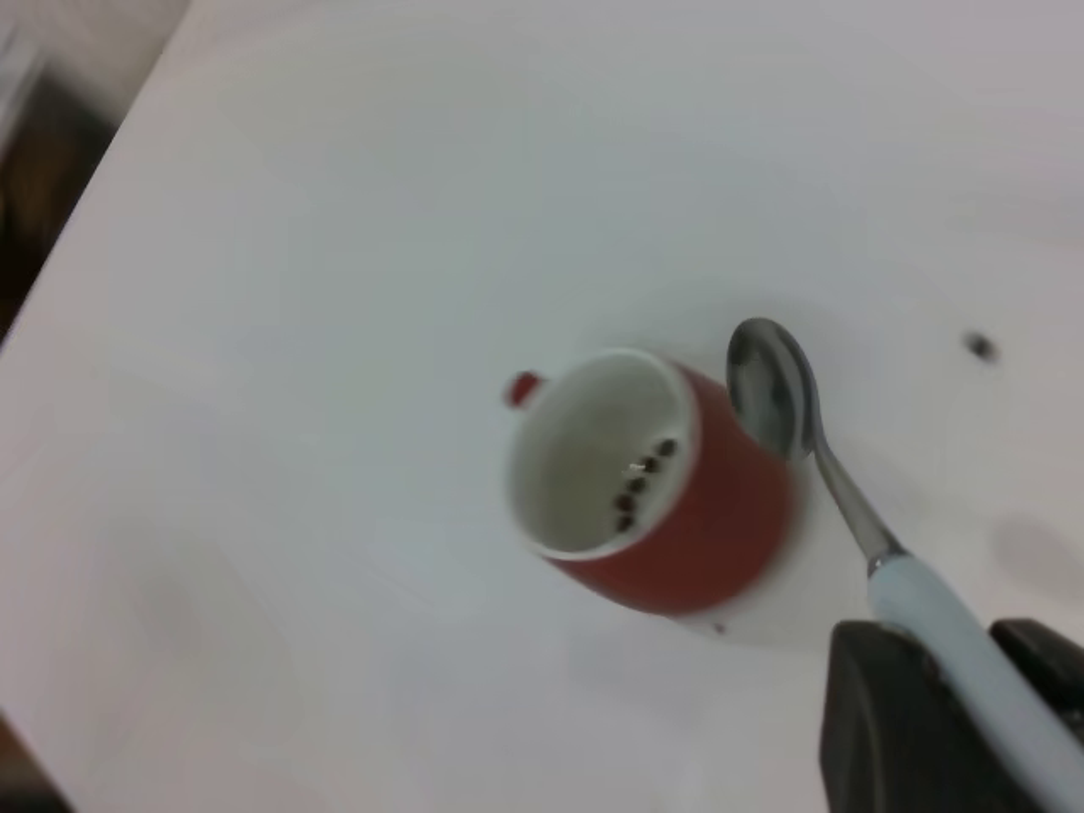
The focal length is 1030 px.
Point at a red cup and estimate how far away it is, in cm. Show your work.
Location: (641, 490)
Edge pixels: (508, 485), (789, 480)
Apparent size = √((789 − 508)² + (485 − 480)²) = 281 px
True size ≈ 10.7 cm
Distance = focal length × true size ÷ apparent size = 1030 × 10.7 ÷ 281 = 39.2 cm
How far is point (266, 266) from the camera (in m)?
0.671
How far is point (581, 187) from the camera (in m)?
0.533
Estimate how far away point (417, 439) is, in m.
0.540
